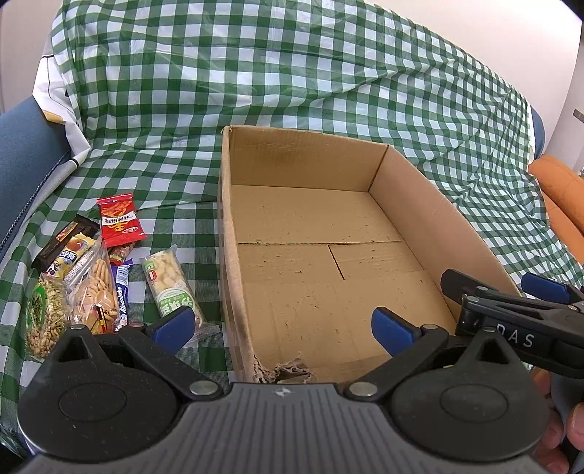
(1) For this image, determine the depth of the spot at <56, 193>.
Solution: Approx. 351 millimeters
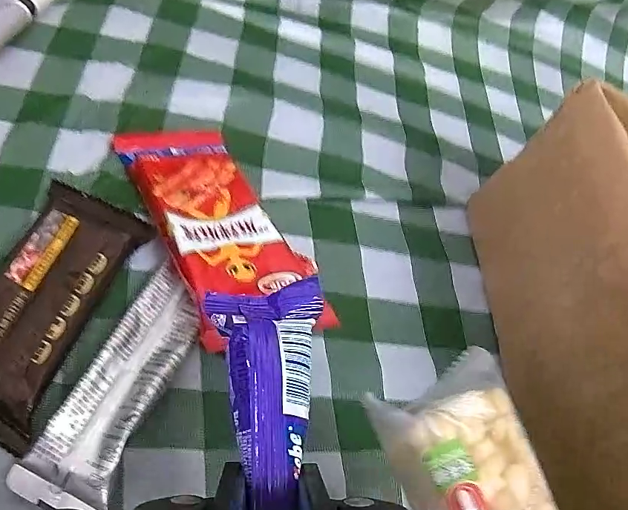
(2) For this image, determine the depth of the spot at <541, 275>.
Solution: Approx. 286 millimeters
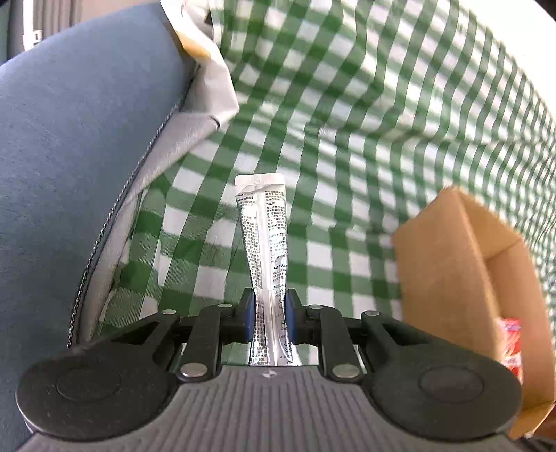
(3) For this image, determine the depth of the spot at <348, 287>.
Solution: Approx. 298 millimeters
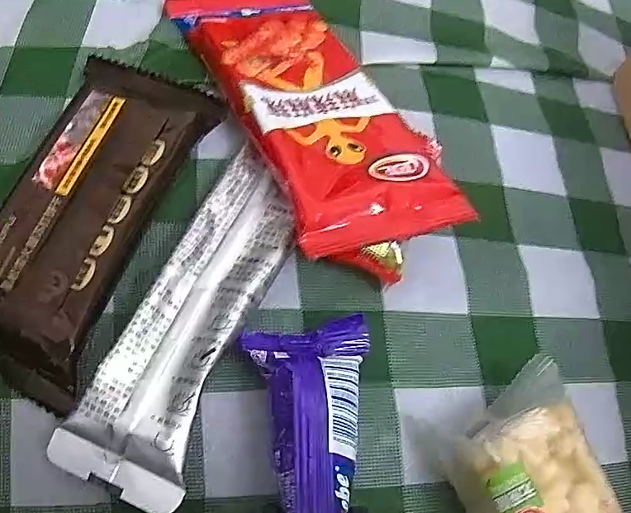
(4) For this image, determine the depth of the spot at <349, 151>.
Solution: Approx. 210 millimeters
